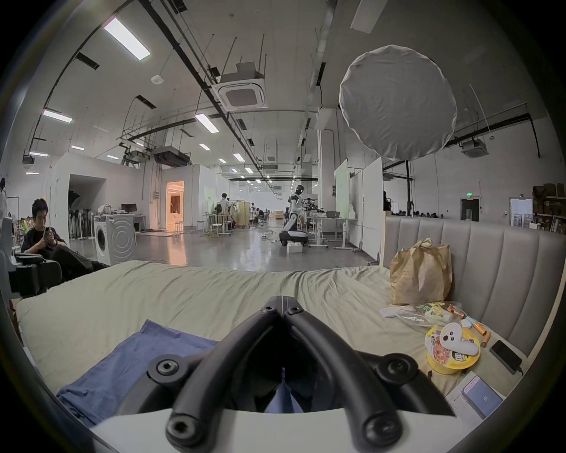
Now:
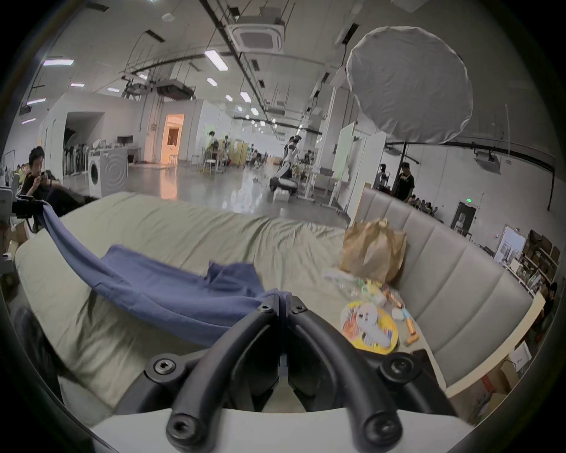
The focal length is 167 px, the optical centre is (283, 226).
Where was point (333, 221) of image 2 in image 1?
[352, 261]
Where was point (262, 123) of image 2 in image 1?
[257, 181]
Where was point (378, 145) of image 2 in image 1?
[377, 174]
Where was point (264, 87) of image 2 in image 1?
[254, 145]
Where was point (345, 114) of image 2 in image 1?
[335, 154]
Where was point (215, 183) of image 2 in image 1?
[224, 246]
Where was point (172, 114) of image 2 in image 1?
[172, 181]
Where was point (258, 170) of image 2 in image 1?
[263, 227]
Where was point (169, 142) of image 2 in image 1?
[172, 210]
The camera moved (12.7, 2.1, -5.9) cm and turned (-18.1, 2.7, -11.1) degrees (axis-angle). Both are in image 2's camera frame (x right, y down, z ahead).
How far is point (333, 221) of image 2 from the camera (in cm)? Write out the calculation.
Match in image 1: (352, 261)
Lens distortion: small
Corrected for the turn = (352, 261) rotated by (18.1, -2.7, 11.1) degrees = (339, 219)
Shift in x = 339 − 333 = 6 px, too small to triangulate
Depth ≈ 295.8 cm
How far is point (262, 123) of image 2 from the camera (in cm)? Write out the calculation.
Match in image 1: (257, 181)
Lens distortion: too large to triangulate
Depth ≈ 632.9 cm
